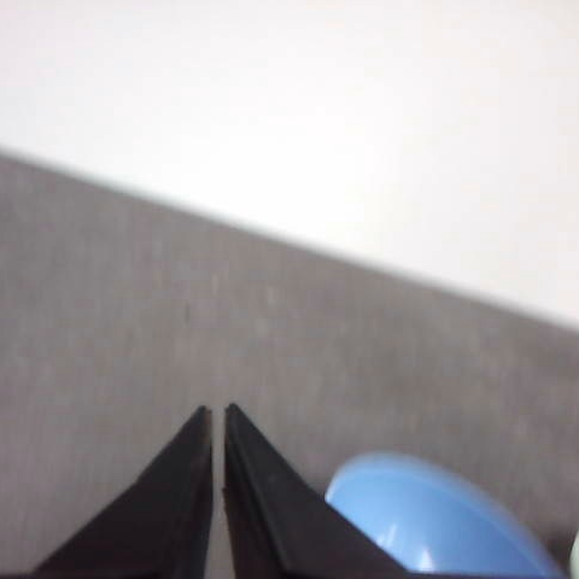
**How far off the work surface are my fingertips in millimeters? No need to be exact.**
170

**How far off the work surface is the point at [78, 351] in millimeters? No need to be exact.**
0

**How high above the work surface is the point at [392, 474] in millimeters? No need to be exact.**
48

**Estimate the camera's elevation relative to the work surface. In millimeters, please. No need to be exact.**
247

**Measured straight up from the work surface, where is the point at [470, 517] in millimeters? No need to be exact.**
41

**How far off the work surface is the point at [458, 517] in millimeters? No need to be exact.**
38

